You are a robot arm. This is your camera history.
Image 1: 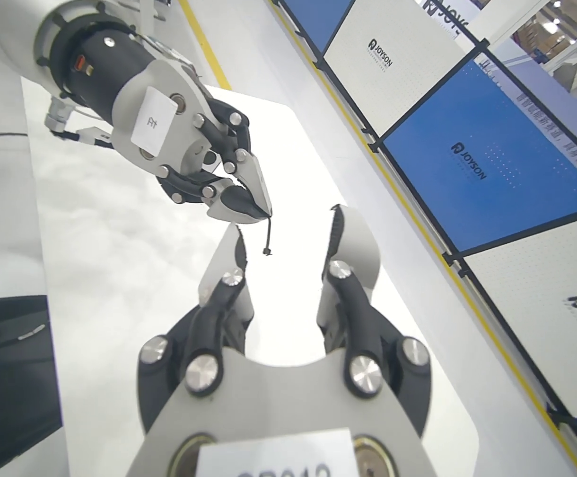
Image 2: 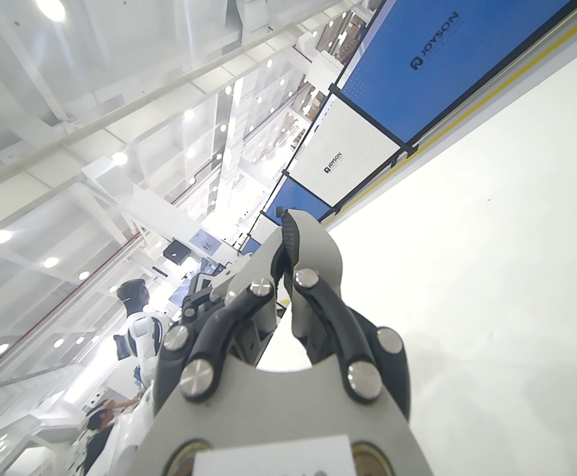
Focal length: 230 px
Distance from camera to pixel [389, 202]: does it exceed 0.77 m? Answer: No.
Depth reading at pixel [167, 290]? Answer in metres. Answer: 6.31 m.
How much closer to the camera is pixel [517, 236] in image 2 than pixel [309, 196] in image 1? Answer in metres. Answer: 0.30 m.
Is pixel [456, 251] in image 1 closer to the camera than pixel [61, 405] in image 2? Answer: Yes.
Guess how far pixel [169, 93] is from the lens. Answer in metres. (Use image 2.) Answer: 5.14 m.
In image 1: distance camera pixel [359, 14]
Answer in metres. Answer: 1.96 m.
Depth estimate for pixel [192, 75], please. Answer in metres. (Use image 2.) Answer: 5.46 m.
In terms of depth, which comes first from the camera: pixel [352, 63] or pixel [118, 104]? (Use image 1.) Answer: Pixel [118, 104].
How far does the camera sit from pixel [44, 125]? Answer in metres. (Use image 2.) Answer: 3.90 m.
